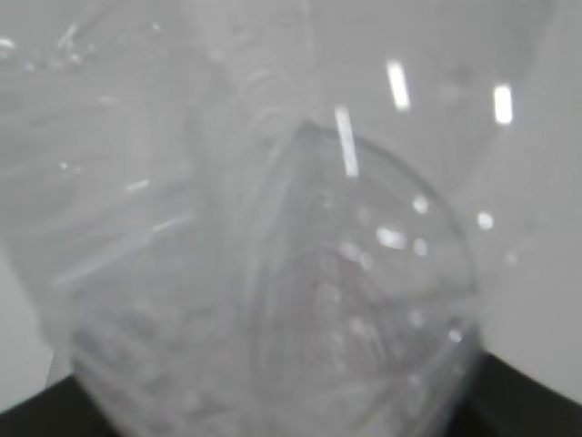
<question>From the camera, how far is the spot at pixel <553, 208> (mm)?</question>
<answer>292 mm</answer>
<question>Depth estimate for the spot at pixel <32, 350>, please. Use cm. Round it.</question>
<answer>39 cm</answer>
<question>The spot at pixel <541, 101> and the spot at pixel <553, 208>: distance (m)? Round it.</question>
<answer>0.08 m</answer>
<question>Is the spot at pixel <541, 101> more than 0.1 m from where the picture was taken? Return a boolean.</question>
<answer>true</answer>
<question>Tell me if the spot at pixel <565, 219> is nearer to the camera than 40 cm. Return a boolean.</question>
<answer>true</answer>
